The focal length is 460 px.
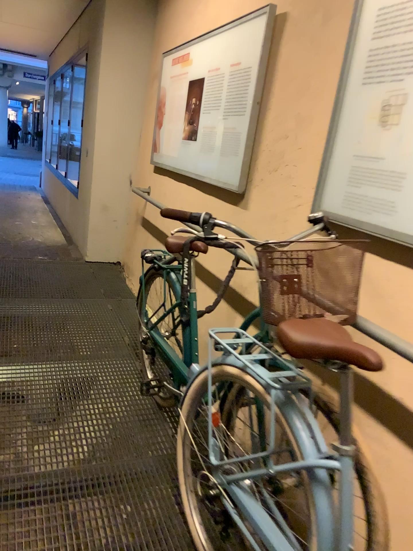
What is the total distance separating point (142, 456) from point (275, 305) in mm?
1091

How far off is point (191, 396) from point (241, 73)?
173 cm

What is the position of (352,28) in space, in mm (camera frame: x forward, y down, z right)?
(1614, -855, 521)

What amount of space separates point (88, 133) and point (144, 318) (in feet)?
9.96

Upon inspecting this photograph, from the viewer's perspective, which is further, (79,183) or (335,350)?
(79,183)

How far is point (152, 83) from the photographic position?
14.4 feet

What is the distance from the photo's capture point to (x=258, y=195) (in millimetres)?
2266

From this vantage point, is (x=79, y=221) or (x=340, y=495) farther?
(x=79, y=221)

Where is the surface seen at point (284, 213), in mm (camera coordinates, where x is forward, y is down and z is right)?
(2043, -253, 351)

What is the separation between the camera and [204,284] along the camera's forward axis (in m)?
2.66

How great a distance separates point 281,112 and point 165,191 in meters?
1.75

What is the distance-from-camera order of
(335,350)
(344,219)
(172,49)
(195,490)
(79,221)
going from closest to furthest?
(335,350) → (195,490) → (344,219) → (172,49) → (79,221)

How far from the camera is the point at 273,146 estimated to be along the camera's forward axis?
7.07 feet

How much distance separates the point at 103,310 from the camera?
3.50 m

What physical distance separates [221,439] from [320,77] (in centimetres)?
143

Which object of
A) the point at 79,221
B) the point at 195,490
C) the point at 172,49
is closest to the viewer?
the point at 195,490

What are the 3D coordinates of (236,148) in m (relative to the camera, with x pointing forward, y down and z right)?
(2.45, -0.65, 0.17)

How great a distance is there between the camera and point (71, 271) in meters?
4.30

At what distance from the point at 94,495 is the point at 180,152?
2.34m

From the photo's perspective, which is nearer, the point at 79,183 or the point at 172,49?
the point at 172,49

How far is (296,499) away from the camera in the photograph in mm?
1783

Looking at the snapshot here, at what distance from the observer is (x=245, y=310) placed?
7.58 feet

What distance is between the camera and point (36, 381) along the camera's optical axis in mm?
2389
